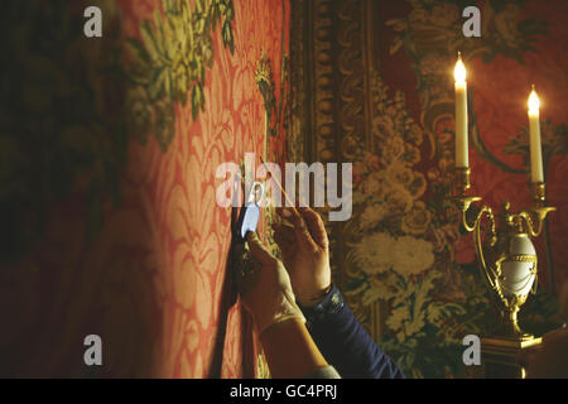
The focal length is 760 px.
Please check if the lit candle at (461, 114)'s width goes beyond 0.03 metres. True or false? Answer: False.
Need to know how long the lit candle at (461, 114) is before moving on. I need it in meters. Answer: 0.22 metres.
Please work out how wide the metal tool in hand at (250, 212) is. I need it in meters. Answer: 0.03 metres.
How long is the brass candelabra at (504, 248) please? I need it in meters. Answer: 0.38 metres.
